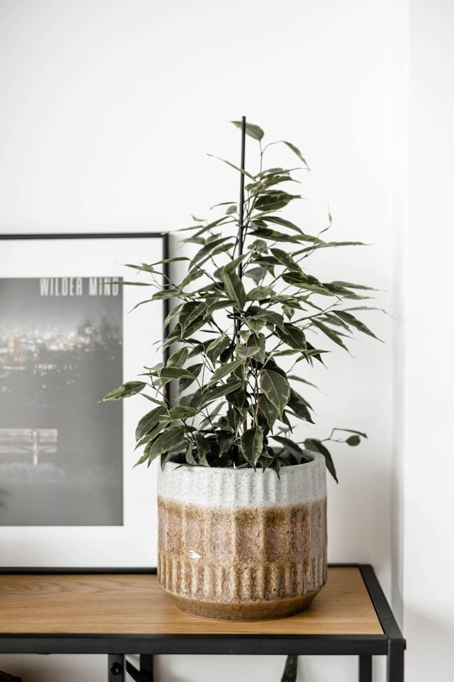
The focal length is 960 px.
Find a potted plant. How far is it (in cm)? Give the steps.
Position in the image: (243, 405)
Edges: (233, 616), (257, 125)
Span in the image = √((257 - 233)² + (616 - 125)²) = 492 px
Actual span ≈ 57.4 cm
Depth = focal length × actual span / span in the image = 960 × 57.4 / 492 = 112.0 cm
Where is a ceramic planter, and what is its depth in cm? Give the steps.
Position in the image: (242, 539)
Edges: (159, 545), (325, 532)
Span in the image = √((325 - 159)² + (545 - 532)²) = 167 px
Actual span ≈ 19.3 cm
Depth = focal length × actual span / span in the image = 960 × 19.3 / 167 = 110.9 cm
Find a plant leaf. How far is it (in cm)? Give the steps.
Position in the image: (324, 452)
Edges: (310, 437), (338, 482)
Span in the image = √((338 - 310)² + (482 - 437)²) = 53 px
Actual span ≈ 6.7 cm
Depth = focal length × actual span / span in the image = 960 × 6.7 / 53 = 121.4 cm
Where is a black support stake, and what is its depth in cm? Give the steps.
Position in the image: (241, 194)
Edges: (239, 277), (243, 116)
Span in the image = √((243 - 239)² + (277 - 116)²) = 161 px
Actual span ≈ 18.9 cm
Depth = focal length × actual span / span in the image = 960 × 18.9 / 161 = 112.7 cm
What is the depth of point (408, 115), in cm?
122.3
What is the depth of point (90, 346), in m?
1.34
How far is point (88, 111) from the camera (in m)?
1.35
